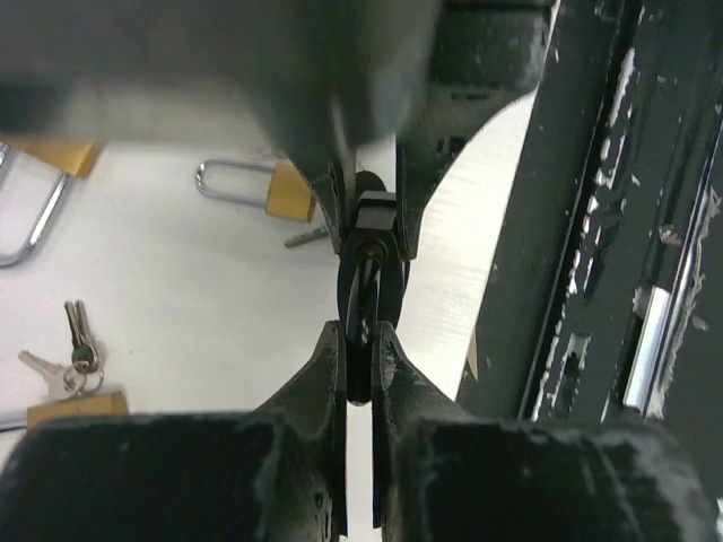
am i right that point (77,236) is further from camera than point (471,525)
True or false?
true
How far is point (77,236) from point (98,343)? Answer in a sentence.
The distance is about 6.5 cm.
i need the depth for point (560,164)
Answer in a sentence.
It's 27.4 cm away.
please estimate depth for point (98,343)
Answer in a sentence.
It's roughly 25.9 cm from the lens.
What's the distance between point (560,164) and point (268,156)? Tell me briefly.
Around 18.0 cm.
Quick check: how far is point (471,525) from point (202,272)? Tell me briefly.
Approximately 25.1 cm.
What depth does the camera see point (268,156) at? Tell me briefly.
Maybe 26.0 cm.
